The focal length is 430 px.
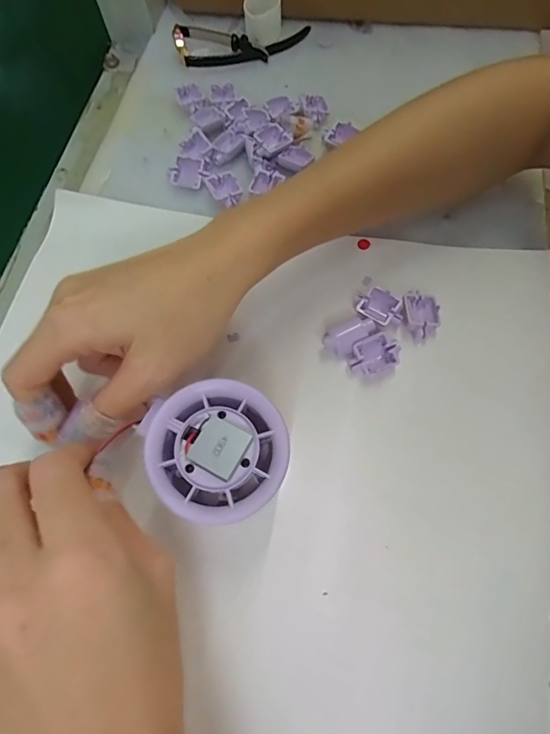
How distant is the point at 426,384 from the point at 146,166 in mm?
236

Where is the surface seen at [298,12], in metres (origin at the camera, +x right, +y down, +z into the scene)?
(0.019, -0.286, 0.350)

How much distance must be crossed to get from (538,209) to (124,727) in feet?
1.119

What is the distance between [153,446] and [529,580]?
0.585 ft

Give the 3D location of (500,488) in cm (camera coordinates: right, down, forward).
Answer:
(11.1, 6.0, 21.4)

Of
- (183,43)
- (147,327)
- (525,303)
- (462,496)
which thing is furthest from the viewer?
(183,43)

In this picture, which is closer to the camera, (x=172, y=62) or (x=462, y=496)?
(x=462, y=496)

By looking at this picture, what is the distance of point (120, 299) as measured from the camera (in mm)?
174

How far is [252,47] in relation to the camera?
1.100 feet

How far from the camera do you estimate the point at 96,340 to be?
0.572 feet

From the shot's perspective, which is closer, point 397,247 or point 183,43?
point 397,247

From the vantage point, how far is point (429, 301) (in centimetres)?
24.8

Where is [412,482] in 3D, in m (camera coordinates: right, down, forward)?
(0.071, 0.059, 0.223)

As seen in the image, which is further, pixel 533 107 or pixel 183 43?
pixel 183 43

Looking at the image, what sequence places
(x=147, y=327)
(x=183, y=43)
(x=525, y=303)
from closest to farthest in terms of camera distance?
(x=147, y=327) → (x=525, y=303) → (x=183, y=43)

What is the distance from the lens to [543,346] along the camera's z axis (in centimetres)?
23.3

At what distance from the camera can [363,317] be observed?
244 millimetres

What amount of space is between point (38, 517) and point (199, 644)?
0.108 meters

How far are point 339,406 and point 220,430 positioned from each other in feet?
0.274

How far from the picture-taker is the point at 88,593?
124mm

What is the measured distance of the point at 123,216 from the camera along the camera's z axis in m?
0.286

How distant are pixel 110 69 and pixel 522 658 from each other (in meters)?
0.472

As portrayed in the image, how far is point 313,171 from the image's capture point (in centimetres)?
21.0
